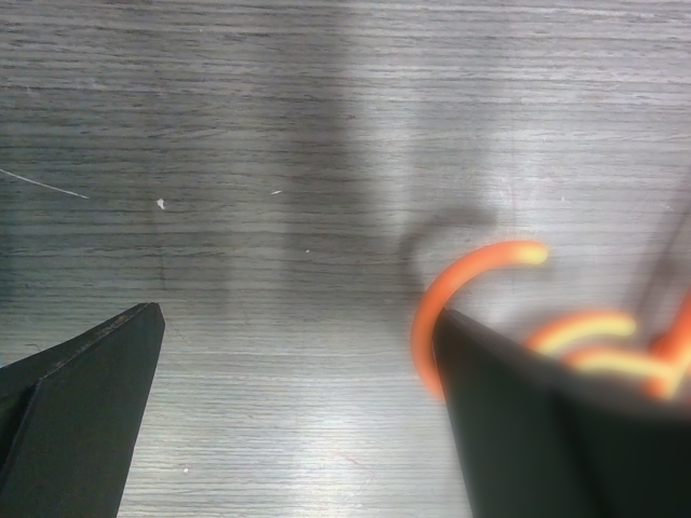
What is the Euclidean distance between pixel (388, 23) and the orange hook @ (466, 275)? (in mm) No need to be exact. 77
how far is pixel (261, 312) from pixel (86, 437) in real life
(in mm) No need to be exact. 74
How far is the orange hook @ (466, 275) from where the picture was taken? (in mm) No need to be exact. 144
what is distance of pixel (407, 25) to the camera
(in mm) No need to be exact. 136
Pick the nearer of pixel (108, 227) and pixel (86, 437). pixel (86, 437)
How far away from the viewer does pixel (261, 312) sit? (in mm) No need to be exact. 161
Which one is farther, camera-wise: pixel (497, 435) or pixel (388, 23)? pixel (388, 23)
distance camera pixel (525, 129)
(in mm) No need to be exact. 150
